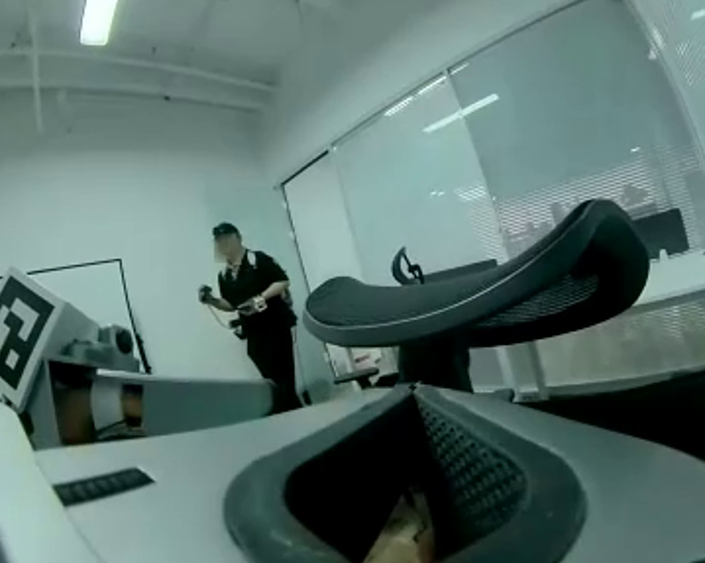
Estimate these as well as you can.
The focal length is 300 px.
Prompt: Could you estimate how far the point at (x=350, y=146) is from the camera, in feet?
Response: 8.2

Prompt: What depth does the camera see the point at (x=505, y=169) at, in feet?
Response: 5.3

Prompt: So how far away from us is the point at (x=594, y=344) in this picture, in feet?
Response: 4.9

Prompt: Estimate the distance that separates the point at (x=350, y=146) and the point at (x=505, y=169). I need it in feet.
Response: 4.7

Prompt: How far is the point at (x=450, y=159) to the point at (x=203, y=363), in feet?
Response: 9.2

